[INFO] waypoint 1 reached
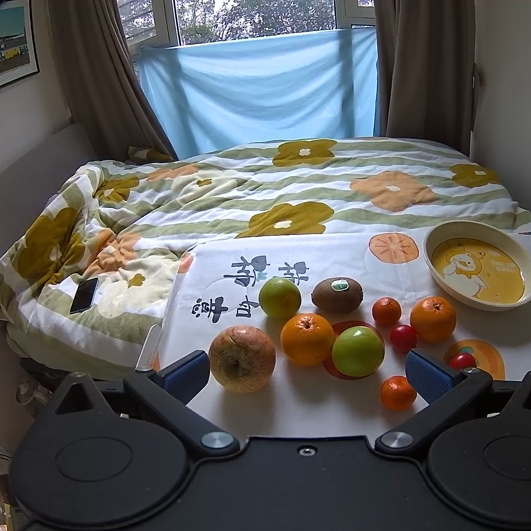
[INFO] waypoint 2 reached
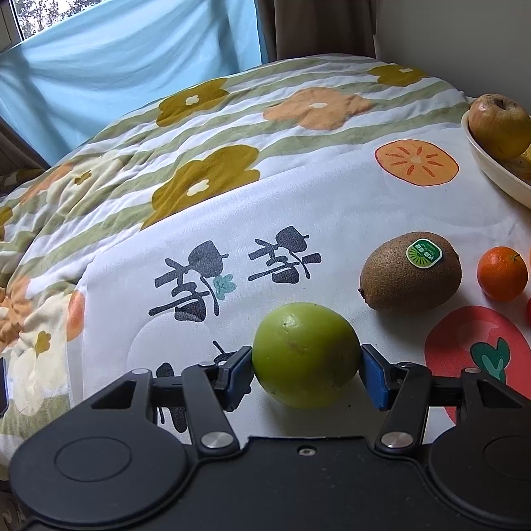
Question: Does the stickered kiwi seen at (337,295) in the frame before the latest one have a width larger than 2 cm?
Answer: Yes.

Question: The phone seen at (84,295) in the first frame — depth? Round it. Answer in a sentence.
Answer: The camera is 72 cm from the phone seen at (84,295) in the first frame.

